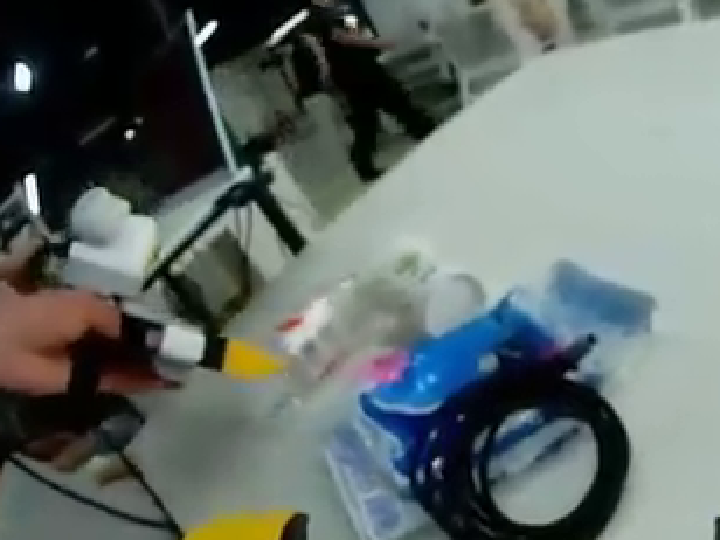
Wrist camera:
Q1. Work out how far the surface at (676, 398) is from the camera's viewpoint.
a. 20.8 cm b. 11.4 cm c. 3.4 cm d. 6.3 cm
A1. a

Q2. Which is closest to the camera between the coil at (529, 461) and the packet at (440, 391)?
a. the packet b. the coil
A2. b

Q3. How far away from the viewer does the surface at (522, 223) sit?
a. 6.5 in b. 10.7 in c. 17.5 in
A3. c

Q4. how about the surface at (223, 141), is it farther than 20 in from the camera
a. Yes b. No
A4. a

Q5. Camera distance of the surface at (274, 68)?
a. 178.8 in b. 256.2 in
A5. a

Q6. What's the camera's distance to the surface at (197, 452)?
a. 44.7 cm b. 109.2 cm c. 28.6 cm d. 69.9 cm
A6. a

